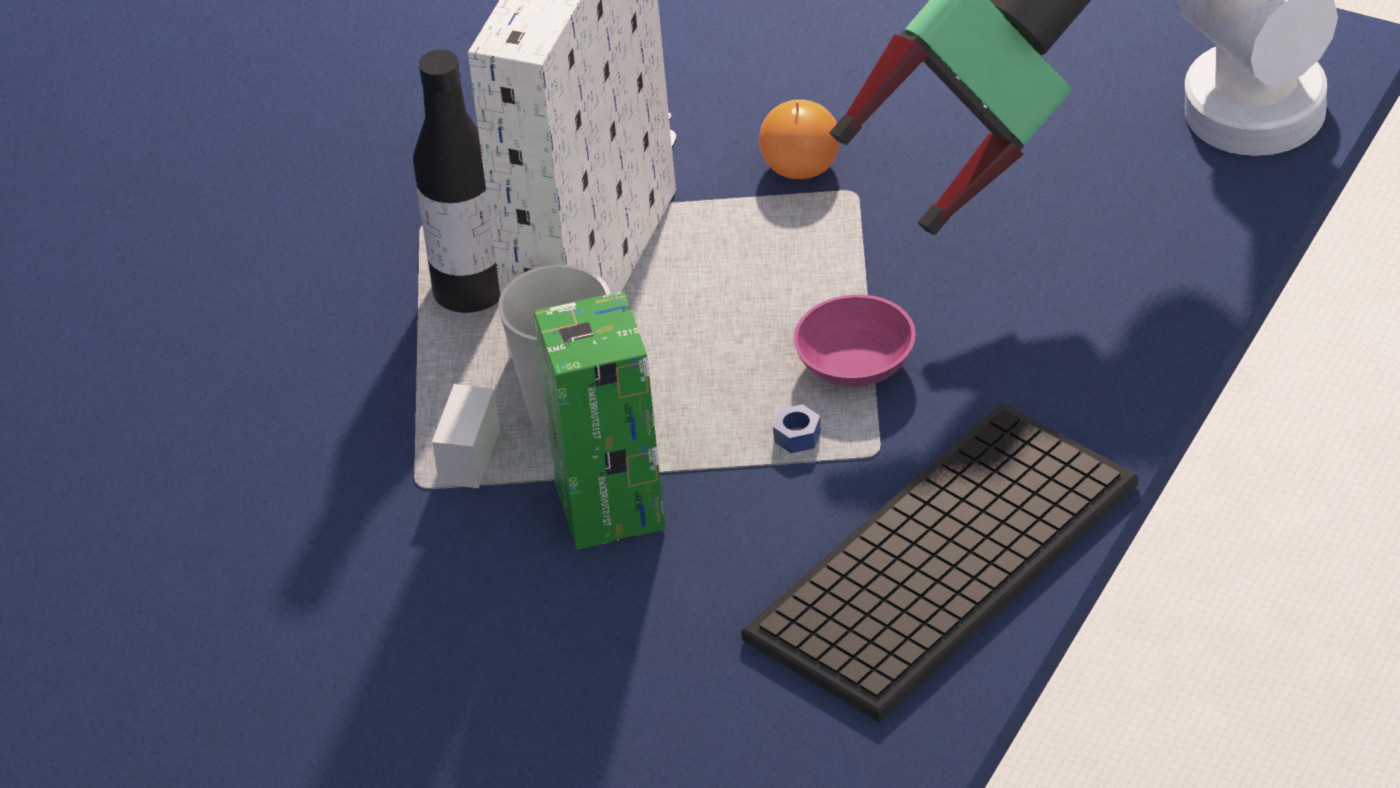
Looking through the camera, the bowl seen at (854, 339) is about 3.47 meters away.
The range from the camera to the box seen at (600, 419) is 3.25 meters.
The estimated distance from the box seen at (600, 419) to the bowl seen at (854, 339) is 0.30 meters.
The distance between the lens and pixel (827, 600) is 3.26 meters.
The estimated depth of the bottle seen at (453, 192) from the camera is 3.44 meters.
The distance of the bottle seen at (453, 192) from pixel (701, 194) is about 0.26 meters.
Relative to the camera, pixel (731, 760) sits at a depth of 3.17 meters.
